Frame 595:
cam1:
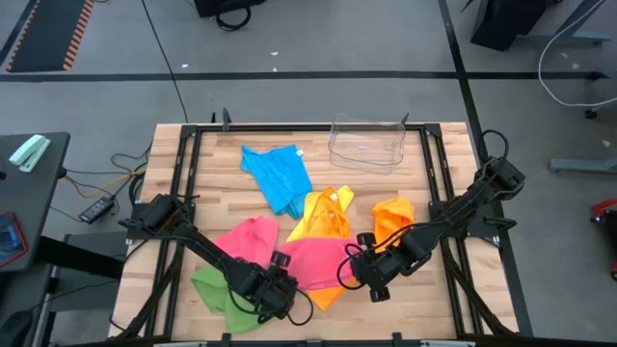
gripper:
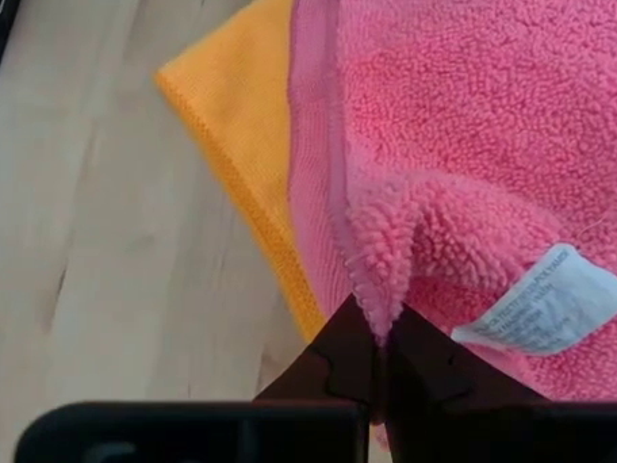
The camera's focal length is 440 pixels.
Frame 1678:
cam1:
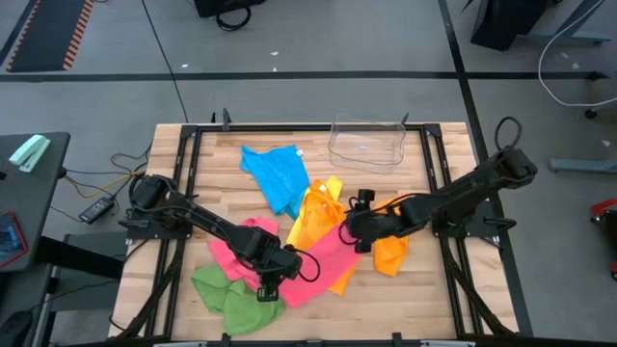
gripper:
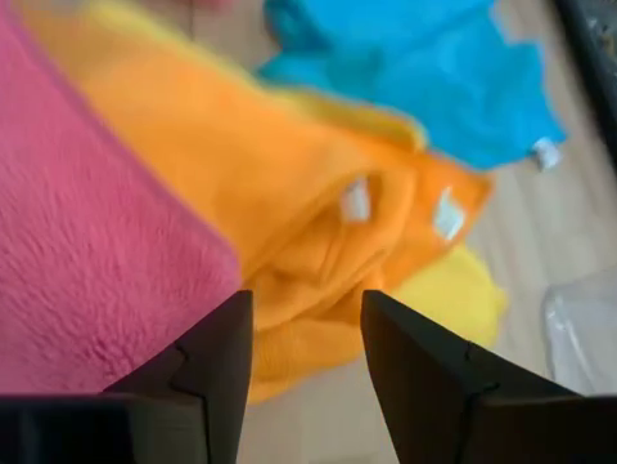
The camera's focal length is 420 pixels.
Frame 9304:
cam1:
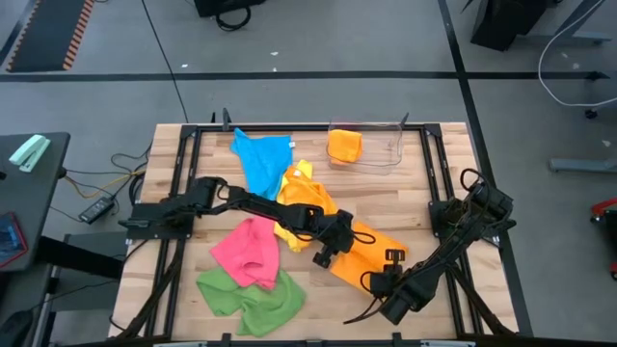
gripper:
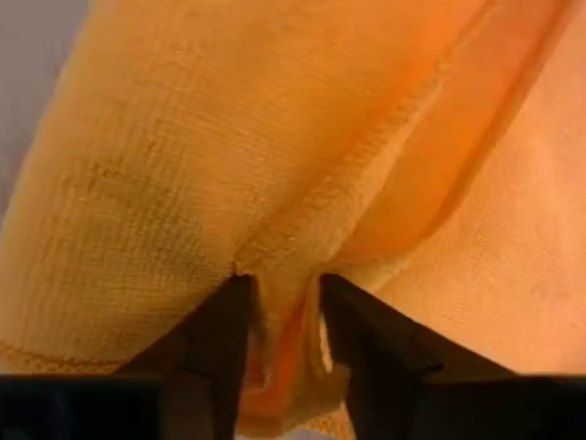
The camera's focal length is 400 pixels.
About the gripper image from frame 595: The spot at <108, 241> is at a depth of 20.0 centimetres.
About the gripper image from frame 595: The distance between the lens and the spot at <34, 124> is 21.1 centimetres.
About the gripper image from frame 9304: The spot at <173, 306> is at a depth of 10.4 centimetres.
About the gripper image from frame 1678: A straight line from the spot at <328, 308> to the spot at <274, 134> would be 8.7 centimetres long.
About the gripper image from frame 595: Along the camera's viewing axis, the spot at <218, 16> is 21.8 centimetres out.
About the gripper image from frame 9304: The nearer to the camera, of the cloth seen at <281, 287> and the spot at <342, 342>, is the spot at <342, 342>.
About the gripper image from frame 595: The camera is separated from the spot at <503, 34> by 14.2 centimetres.
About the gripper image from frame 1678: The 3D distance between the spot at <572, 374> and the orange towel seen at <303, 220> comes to 24.2 centimetres.
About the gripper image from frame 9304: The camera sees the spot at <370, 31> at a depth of 10.7 centimetres.
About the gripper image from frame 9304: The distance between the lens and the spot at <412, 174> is 12.3 centimetres.
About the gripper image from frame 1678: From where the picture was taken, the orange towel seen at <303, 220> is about 18.2 centimetres away.
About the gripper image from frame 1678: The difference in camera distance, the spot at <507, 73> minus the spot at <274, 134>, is 18.7 centimetres.
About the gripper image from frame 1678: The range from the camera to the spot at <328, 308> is 20.5 centimetres.
